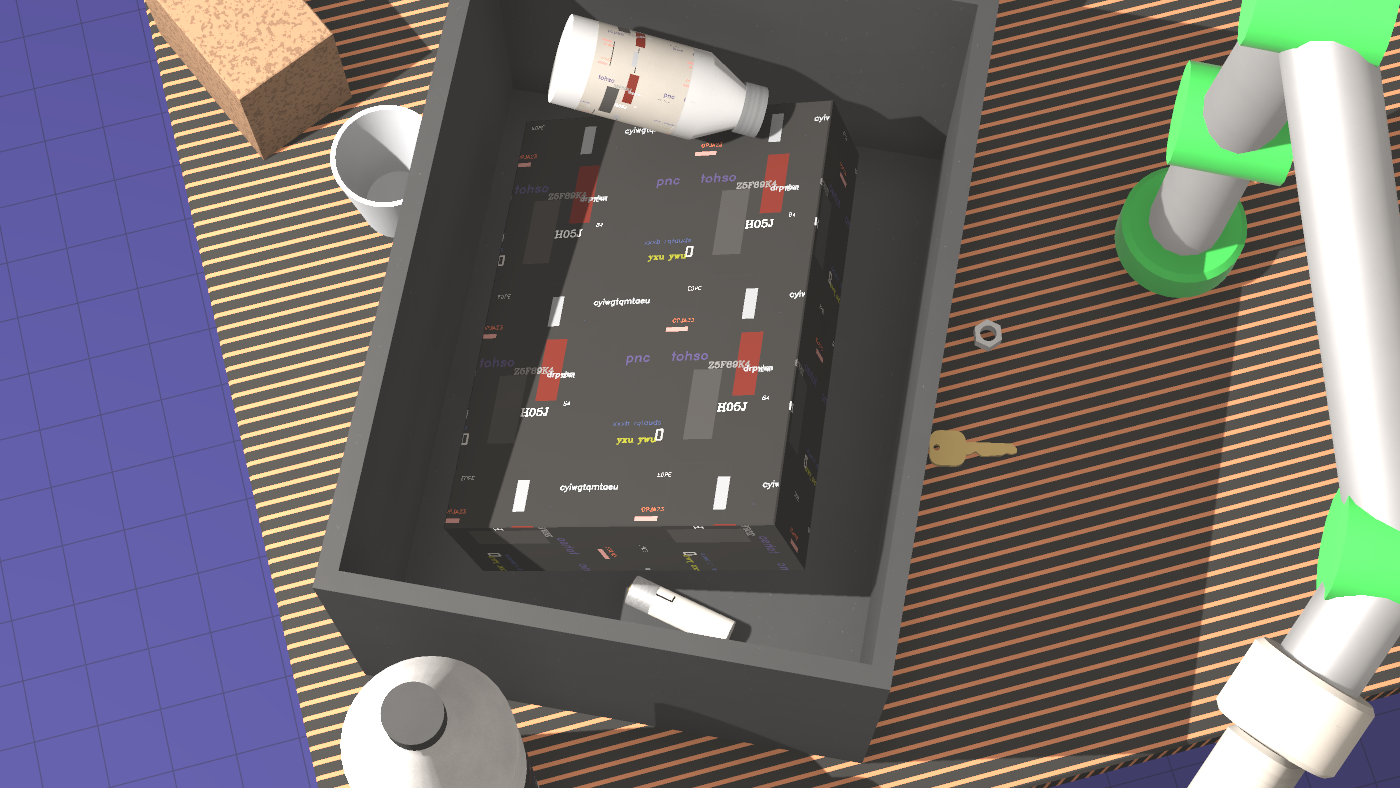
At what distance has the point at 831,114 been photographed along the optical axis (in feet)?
4.80

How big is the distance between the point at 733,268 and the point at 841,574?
0.21m

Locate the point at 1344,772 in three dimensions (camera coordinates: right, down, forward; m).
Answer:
(0.597, 0.350, 2.329)

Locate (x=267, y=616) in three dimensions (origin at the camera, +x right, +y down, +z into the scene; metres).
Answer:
(-0.408, 0.210, 2.371)

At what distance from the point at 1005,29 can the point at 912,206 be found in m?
0.14

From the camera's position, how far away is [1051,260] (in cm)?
158.3

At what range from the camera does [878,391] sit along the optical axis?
1552 mm

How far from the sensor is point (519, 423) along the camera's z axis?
4.683 ft

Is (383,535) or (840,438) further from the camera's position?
(840,438)

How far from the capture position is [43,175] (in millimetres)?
2509

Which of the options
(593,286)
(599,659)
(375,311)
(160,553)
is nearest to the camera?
(599,659)

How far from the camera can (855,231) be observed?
1585mm

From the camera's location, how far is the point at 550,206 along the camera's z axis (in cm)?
149.5

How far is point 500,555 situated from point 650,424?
120 mm

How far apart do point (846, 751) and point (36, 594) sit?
116.3 centimetres

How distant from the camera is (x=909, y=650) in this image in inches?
59.26

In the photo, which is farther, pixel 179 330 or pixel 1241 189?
pixel 179 330
